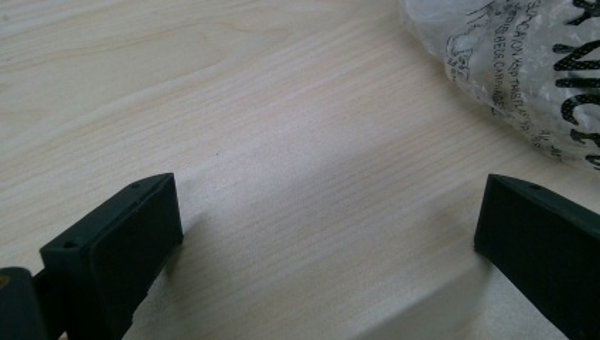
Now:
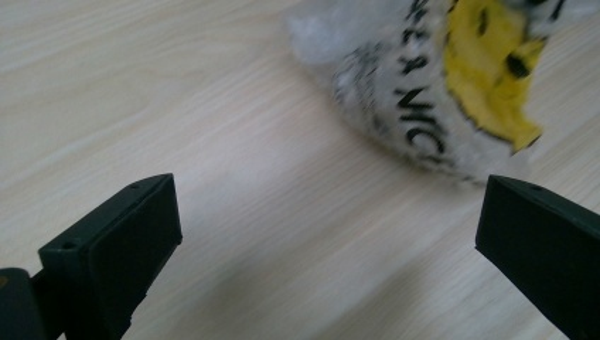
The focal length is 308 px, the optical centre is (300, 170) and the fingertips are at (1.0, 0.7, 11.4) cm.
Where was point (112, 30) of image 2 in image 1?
out of view
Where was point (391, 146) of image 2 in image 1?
[521, 124]
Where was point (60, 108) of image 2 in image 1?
[129, 54]
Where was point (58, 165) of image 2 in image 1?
[123, 112]
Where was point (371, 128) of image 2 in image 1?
[500, 99]
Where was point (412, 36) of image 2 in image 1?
out of view
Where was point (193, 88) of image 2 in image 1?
[275, 45]
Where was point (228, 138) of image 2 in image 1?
[315, 100]
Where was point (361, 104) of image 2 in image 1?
[496, 66]
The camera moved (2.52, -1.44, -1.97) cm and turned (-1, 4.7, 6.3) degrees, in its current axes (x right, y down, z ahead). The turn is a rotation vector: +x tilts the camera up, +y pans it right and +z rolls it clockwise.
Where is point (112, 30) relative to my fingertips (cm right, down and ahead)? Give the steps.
Same point in image 1: out of view, so can't triangulate
Estimated depth ≈ 16.8 cm
Right of the camera ≈ -10.4 cm
Down from the camera ≈ -7.7 cm
Offset = (right, down, depth) - fingertips = (-10.4, -7.7, 16.8) - (1.0, 0.7, 11.4) = (-11.4, -8.4, 5.4) cm
Between the fingers? no
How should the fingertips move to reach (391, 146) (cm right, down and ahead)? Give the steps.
Same point in image 1: (521, 124)
Lens distortion: small
Without the rotation = (521, 124) rotated by (1, -4.7, -6.3) degrees = (479, 100)
Disparity in x = 479 - 391 = 88 px
Pixels from centre = 479 - 300 = 179 px
Depth = (focal length × move right - pixels from centre × move ahead) / disparity = (308 × 2.52 - 179 × (-1.97)) / 88 = (776.16 - (-352.63)) / 88 = 1128.79 / 88 = 12.8 cm
Right of the camera = (x - centre x) × depth / focal length = (391 - 300) × 12.8 / 308 = 3.8 cm
Down from the camera = (y - centre y) × depth / focal length = (146 - 170) × 12.8 / 308 = -1.0 cm
Offset = (right, down, depth) - fingertips = (3.8, -1.0, 12.8) - (1.0, 0.7, 11.4) = (2.8, -1.7, 1.4) cm
Between the fingers? no
